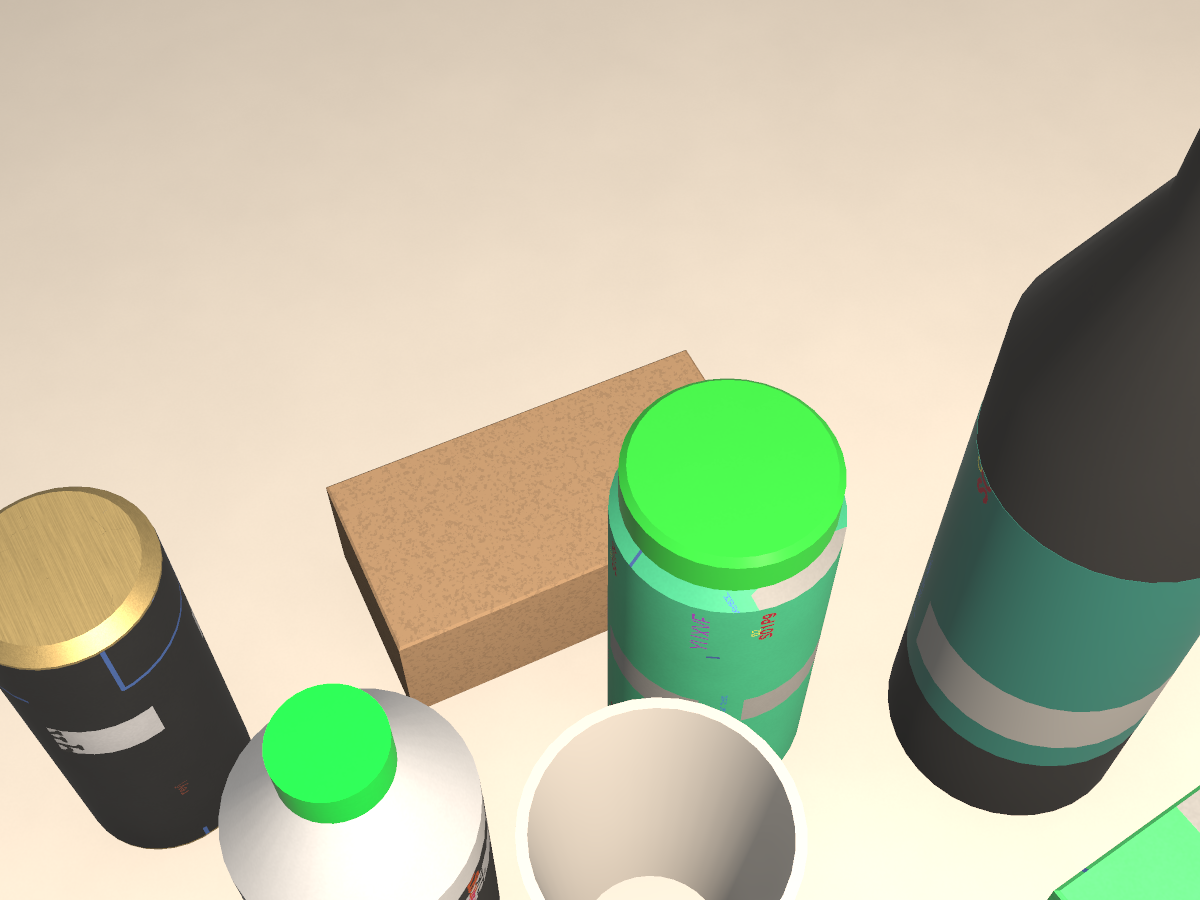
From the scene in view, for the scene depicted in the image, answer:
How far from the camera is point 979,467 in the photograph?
39.1 centimetres

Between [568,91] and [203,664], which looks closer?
[203,664]

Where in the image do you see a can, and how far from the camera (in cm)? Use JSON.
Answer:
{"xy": [114, 666], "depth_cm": 39.1}

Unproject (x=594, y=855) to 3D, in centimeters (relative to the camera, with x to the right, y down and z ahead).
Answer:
(-0.2, 11.8, 45.5)

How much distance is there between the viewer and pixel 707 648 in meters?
0.410

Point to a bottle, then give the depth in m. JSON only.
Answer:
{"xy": [356, 804], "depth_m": 0.361}

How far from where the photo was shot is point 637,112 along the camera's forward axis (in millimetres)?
673

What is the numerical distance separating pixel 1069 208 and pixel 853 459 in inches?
6.28

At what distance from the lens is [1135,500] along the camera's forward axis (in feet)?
1.132

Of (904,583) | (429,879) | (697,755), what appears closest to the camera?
(429,879)

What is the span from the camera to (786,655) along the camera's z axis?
0.423 m

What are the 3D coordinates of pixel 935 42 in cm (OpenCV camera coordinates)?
(15.0, -18.2, 69.7)

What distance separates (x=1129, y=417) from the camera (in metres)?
0.336

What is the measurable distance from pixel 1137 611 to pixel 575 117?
0.370m

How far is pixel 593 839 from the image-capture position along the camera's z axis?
1.467 ft

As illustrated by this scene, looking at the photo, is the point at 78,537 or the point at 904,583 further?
the point at 904,583

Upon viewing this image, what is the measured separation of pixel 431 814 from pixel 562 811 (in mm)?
48

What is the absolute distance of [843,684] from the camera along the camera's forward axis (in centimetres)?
52.0

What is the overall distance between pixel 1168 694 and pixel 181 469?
35.3 cm
